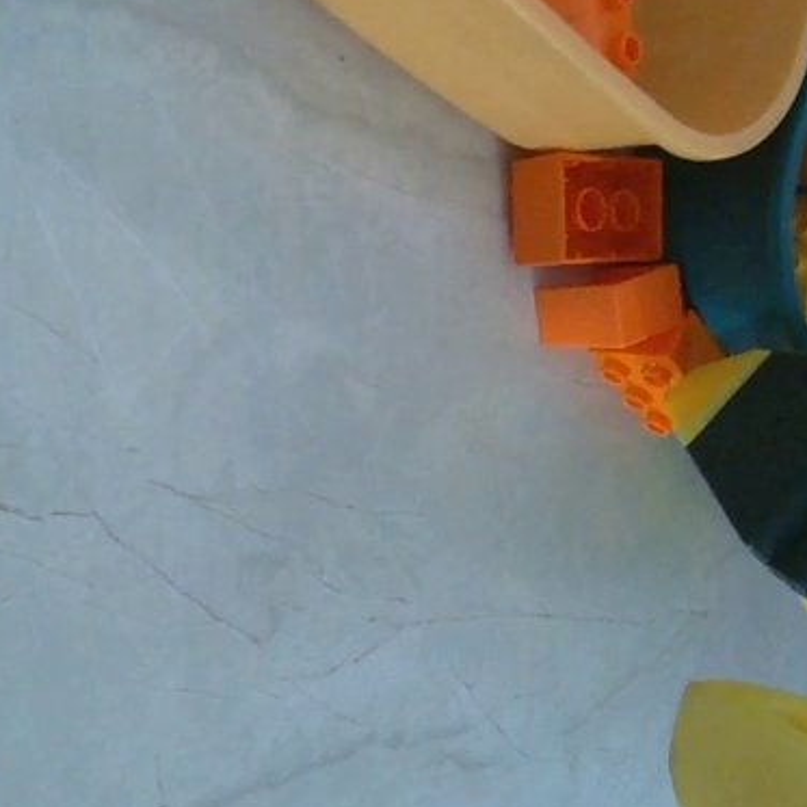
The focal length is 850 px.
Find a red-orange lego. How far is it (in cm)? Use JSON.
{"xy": [632, 306], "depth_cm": 25.3}
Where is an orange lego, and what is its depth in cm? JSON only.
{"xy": [583, 208], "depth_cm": 25.3}
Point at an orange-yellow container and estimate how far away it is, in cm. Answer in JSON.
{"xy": [732, 3], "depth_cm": 24.8}
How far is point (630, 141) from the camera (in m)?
0.211
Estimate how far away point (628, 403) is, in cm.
30.0
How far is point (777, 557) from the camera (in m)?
0.213
